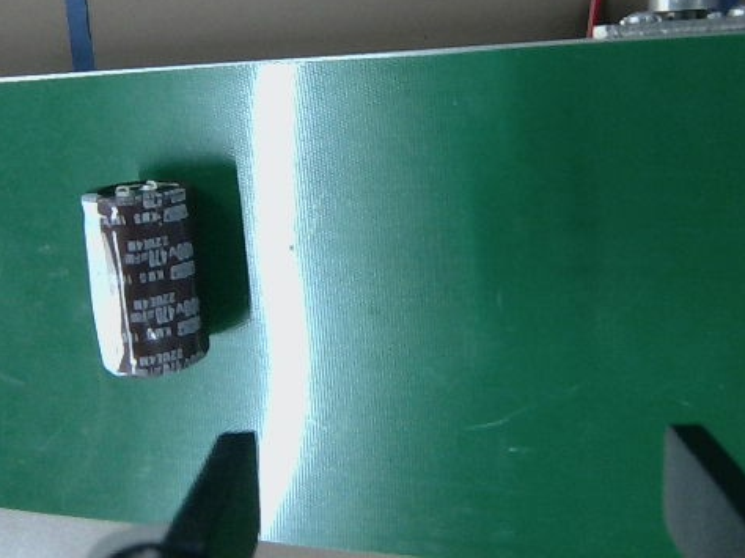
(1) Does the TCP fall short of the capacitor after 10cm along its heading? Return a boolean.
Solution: false
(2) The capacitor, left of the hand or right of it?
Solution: left
